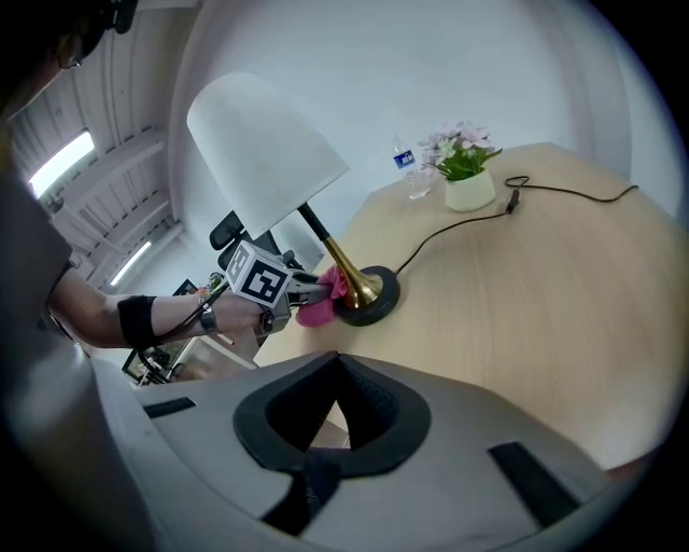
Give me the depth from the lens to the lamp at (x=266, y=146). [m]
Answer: 0.122 m.
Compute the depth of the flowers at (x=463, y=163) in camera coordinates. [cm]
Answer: 25.7 cm.
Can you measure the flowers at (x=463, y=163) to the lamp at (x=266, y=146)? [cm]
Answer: 37.7 cm.
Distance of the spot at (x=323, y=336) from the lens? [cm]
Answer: 30.9 cm.
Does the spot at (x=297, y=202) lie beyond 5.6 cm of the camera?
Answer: Yes.
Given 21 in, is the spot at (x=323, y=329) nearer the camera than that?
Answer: Yes.
